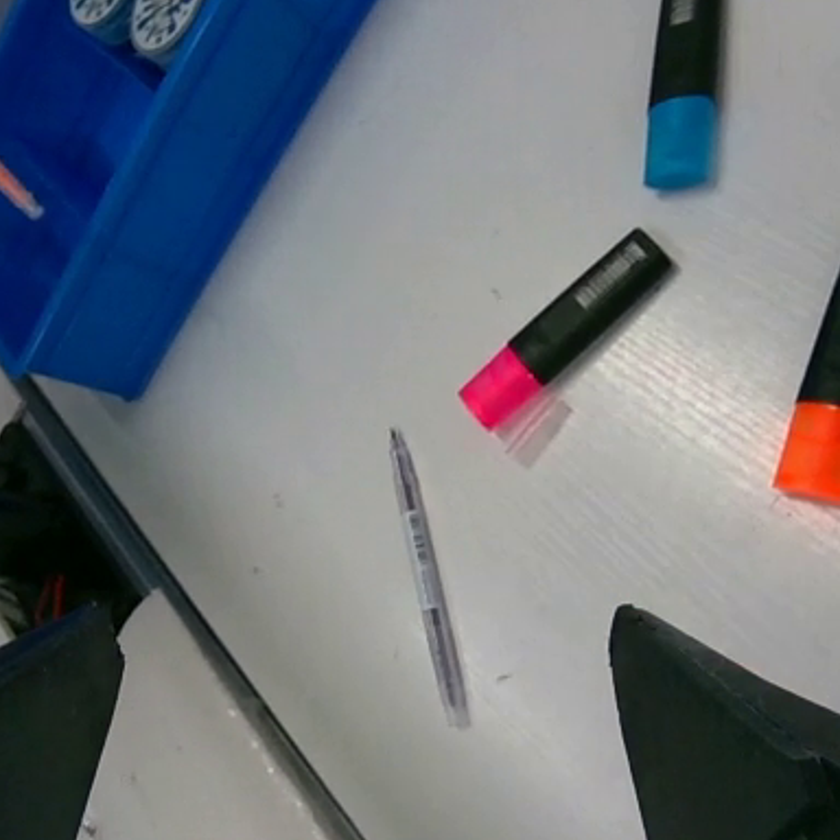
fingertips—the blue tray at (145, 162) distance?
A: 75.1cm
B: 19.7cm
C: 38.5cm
C

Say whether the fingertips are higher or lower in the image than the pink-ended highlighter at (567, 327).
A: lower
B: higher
A

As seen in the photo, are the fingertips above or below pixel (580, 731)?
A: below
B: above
B

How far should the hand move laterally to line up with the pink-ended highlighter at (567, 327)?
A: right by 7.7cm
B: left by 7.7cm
A

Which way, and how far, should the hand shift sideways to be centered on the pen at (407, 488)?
Right by 1.0cm.

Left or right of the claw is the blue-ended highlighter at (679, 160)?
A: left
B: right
B

